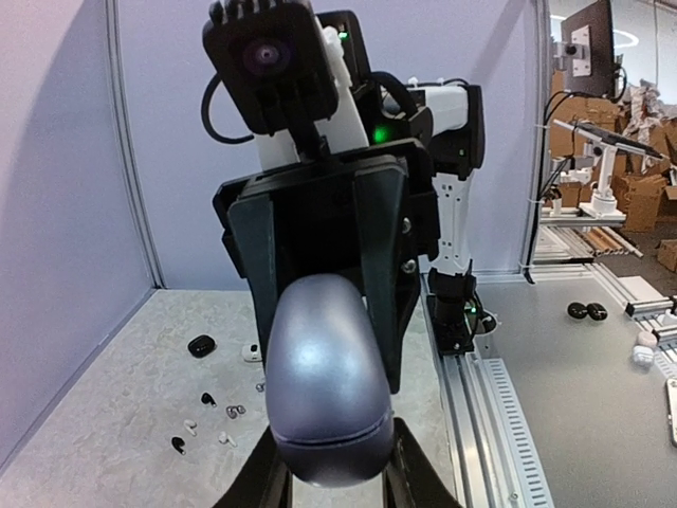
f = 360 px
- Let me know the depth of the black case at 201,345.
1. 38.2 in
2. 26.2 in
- 2
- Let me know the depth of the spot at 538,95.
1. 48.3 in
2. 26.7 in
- 2
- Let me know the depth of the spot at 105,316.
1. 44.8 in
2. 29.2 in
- 2
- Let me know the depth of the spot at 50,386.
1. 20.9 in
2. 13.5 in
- 1
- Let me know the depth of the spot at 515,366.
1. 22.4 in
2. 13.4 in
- 1
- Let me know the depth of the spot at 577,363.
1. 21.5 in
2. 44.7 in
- 1
